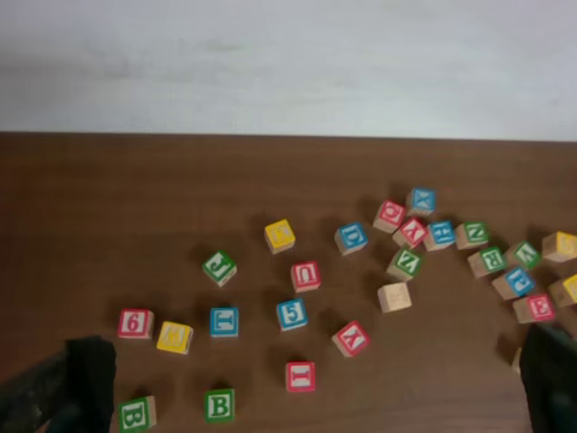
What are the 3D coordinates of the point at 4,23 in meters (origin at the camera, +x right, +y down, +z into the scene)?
(-0.280, -0.190, 0.394)

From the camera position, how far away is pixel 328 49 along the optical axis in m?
0.432

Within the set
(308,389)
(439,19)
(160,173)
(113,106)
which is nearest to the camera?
(439,19)

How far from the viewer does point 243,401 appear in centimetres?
45.3

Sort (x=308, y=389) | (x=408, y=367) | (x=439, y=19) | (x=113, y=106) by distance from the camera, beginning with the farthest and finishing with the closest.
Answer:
(x=113, y=106), (x=408, y=367), (x=308, y=389), (x=439, y=19)

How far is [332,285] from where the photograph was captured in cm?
51.0

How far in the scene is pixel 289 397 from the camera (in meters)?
0.457

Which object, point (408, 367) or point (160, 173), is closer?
point (408, 367)

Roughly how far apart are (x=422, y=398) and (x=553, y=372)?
44.5cm

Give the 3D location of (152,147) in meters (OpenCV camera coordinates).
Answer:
(-0.195, -0.099, 0.568)

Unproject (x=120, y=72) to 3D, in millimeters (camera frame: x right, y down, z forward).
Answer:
(-194, -167, 459)

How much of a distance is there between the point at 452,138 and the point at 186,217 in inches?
16.72

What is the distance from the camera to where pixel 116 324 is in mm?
475

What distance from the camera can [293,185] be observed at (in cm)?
56.0

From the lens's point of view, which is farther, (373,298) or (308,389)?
(373,298)

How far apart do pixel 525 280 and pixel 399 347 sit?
19.1 cm

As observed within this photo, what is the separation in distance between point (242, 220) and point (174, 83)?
0.628ft

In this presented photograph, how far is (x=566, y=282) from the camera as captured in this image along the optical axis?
50.2 centimetres

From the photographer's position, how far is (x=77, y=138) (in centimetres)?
56.4

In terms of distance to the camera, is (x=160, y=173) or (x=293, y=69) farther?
(x=160, y=173)

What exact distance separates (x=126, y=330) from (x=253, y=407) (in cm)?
16.8

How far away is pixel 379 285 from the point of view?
0.514 metres
